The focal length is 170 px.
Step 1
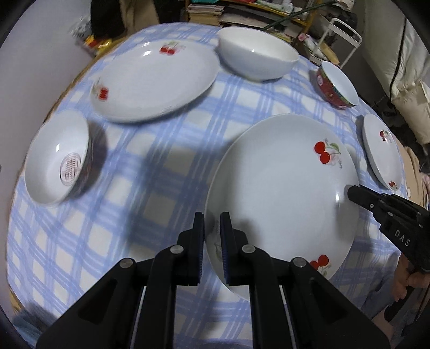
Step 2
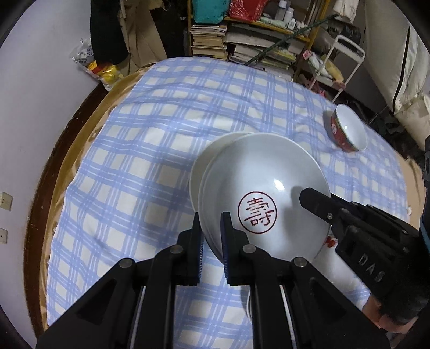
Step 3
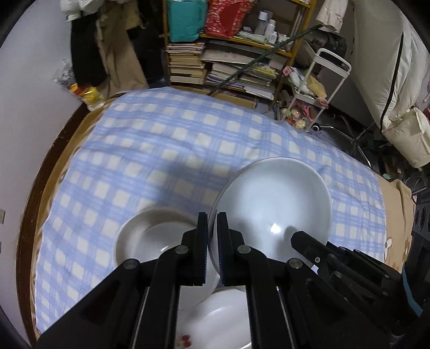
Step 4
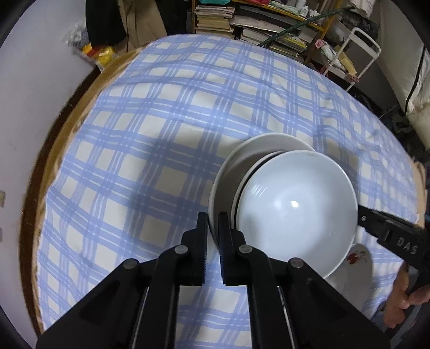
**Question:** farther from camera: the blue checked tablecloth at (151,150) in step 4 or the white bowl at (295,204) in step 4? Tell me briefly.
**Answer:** My answer is the blue checked tablecloth.

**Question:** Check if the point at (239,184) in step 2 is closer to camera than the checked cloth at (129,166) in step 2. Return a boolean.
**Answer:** true

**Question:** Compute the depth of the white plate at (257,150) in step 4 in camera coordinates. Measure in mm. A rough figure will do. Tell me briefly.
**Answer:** It's 138 mm away.

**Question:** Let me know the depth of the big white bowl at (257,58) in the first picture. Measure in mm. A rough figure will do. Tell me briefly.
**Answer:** The depth is 174 mm.

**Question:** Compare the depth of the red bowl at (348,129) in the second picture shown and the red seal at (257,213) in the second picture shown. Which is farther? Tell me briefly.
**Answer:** The red bowl is more distant.

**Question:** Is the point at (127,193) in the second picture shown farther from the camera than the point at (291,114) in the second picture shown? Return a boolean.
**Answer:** false

